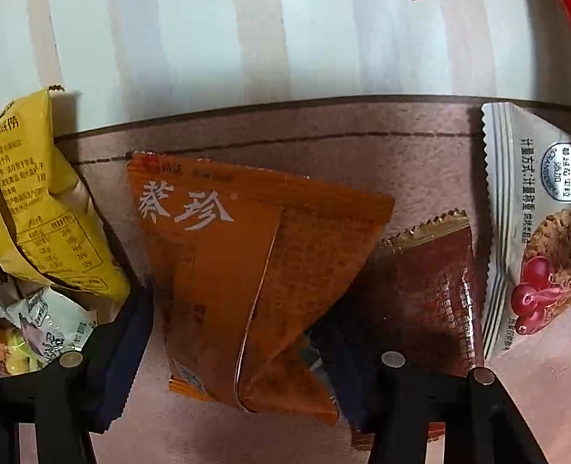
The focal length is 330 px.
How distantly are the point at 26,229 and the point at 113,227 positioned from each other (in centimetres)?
3.5

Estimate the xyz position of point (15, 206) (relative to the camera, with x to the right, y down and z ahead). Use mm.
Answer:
(-97, -8, 90)

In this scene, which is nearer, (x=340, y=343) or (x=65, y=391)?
(x=65, y=391)

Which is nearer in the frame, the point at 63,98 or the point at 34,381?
the point at 34,381

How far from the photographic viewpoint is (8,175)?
0.087m

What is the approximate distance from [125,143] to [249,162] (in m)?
0.045

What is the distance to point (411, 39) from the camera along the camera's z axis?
0.258 ft

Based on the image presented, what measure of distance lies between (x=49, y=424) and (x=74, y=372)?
0.059ft

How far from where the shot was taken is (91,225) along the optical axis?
0.104 meters

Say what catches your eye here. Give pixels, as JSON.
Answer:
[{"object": "white cranberry packet", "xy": [547, 232]}, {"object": "brown packet", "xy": [424, 291]}, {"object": "yellow packet", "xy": [41, 200]}]

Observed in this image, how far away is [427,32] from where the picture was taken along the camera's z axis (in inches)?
3.02

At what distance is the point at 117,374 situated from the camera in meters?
0.069

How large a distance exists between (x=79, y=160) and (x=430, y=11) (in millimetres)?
131

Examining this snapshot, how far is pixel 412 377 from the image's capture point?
7.0 centimetres

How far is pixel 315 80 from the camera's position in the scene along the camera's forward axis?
88 mm

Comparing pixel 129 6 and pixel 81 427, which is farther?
pixel 129 6

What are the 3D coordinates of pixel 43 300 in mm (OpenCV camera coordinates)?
(-99, 31, 109)

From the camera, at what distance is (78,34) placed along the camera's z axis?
3.26 inches
